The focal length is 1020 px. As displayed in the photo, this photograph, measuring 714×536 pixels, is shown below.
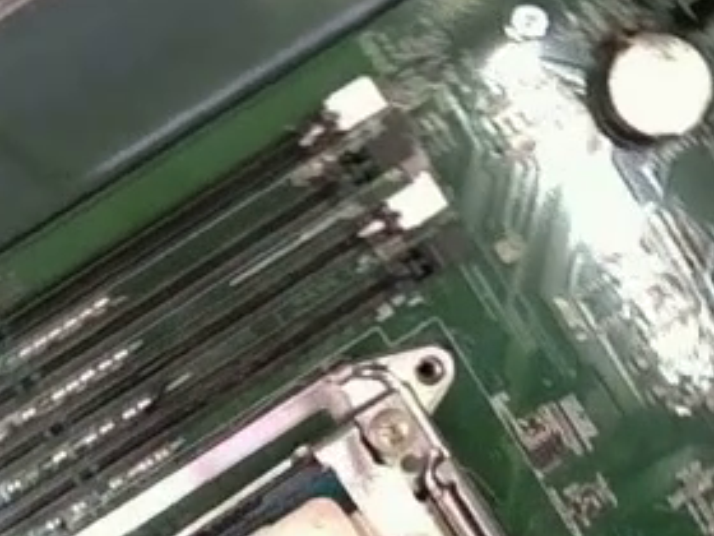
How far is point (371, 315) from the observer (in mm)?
197

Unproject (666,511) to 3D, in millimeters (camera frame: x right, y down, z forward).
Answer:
(61, 48, 204)

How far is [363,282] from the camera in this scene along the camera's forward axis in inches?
7.62

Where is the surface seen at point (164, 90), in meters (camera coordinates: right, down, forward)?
(-0.031, -0.028, 0.161)

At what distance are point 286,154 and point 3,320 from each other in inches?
2.46

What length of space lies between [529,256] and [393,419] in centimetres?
4.2

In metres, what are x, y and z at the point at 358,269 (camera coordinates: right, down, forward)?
(0.000, 0.000, 0.194)

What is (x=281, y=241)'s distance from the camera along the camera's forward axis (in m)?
0.193

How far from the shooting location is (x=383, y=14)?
0.200 metres

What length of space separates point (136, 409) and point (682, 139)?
120mm

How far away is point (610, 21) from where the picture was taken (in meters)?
0.205

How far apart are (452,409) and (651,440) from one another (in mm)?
40

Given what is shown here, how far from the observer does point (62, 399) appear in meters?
0.189

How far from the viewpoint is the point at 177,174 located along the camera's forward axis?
19.2cm

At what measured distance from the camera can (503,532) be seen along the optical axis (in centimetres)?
20.0

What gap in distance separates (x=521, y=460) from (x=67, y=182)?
0.102m

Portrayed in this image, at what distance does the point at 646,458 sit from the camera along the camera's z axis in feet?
0.668
